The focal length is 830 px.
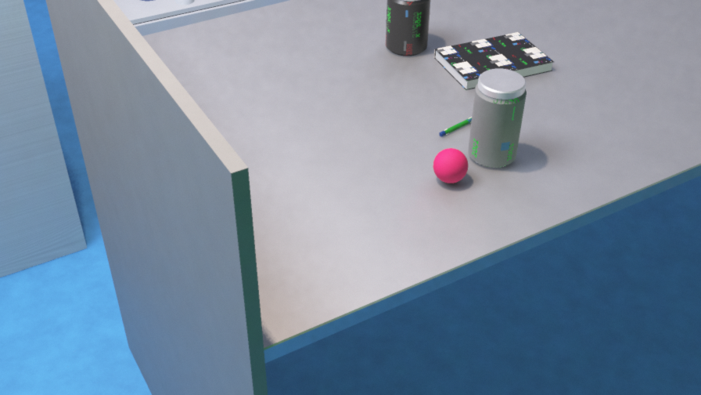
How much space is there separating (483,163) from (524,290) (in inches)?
44.28

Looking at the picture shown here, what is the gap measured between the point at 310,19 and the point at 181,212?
0.792 metres

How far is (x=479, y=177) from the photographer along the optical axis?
1.372m

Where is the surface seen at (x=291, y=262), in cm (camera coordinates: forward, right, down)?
(120.9, -8.6, 9.5)

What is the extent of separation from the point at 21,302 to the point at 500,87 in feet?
5.419

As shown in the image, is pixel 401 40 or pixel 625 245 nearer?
pixel 401 40

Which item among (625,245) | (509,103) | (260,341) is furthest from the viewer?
(625,245)

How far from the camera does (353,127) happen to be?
1484mm

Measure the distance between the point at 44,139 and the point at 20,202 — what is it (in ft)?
0.687

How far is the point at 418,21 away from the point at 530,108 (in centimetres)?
28.6

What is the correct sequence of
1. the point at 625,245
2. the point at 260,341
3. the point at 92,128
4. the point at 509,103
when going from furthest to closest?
1. the point at 625,245
2. the point at 92,128
3. the point at 509,103
4. the point at 260,341

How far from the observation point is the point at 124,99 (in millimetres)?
1243

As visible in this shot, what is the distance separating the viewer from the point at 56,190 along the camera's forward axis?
7.793ft

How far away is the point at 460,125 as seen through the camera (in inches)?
58.23

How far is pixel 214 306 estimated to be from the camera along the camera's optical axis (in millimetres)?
1146

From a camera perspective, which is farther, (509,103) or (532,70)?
(532,70)

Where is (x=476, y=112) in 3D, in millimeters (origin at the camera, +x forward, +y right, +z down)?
(1347, 205, -138)

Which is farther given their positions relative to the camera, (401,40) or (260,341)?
(401,40)

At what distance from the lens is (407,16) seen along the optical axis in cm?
162.5

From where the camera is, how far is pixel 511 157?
54.50 inches

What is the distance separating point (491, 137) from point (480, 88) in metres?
0.083

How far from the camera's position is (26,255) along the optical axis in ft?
8.025

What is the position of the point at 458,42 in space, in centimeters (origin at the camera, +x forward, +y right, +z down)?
(173.2, 22.6, -32.3)
